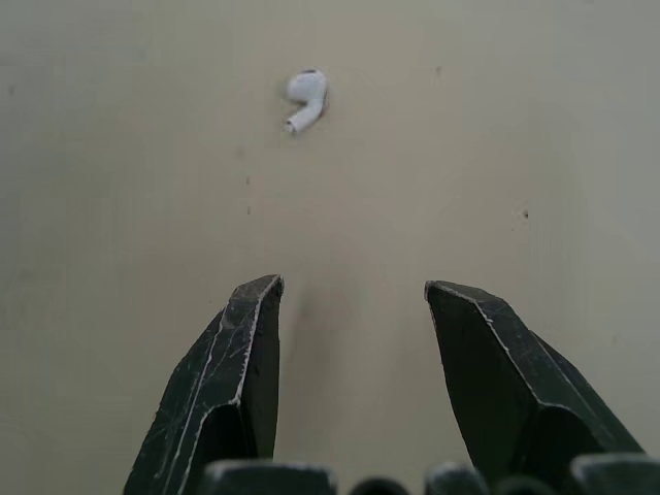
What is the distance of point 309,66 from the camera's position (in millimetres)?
171

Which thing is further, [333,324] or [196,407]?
[333,324]

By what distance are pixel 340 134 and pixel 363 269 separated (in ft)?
0.189

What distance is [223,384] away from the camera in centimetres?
6.1

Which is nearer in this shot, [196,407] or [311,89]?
[196,407]

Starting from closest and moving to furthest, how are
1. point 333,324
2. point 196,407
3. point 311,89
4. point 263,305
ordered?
point 196,407
point 263,305
point 333,324
point 311,89

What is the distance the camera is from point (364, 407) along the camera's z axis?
10.0 cm

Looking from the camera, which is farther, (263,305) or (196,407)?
(263,305)

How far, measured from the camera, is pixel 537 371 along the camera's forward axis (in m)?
0.063

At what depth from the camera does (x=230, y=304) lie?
0.078m

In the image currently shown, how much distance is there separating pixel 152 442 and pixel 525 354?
5.8cm

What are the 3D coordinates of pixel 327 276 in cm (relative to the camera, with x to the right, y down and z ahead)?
(-0.1, 0.9, 12.9)

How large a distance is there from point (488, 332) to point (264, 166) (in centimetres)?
10.2

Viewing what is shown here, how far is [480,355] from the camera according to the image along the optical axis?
0.072 metres

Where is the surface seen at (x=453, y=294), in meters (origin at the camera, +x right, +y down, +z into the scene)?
(0.026, 0.010, 0.085)

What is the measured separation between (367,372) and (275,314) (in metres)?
0.037

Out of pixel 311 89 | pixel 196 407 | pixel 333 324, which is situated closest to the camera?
pixel 196 407

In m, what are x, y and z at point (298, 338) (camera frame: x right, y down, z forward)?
(-0.009, 0.026, 0.116)

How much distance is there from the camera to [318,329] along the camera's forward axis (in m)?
0.118

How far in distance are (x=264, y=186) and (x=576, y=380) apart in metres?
0.110

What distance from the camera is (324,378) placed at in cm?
10.7

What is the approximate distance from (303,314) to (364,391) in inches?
1.16

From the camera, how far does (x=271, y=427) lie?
0.073 meters
